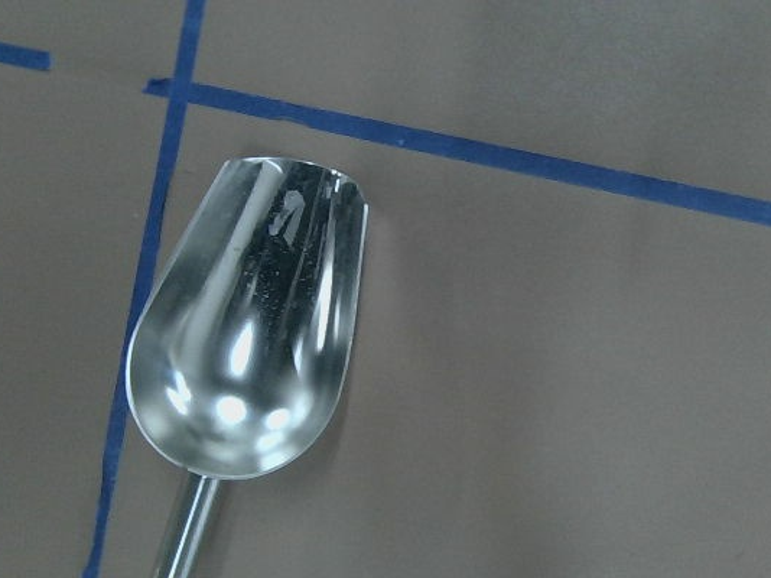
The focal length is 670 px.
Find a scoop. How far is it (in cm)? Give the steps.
Location: (237, 357)
Opposite edges: (127, 368), (299, 454)
Apparent span = √((299 - 127)² + (454 - 368)²) = 192 px
True span ≈ 8.6 cm
Distance from the camera = focal length · true span / apparent span = 670 · 8.6 / 192 = 30.0 cm
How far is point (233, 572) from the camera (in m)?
0.347
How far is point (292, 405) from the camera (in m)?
0.308
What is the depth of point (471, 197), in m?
0.311
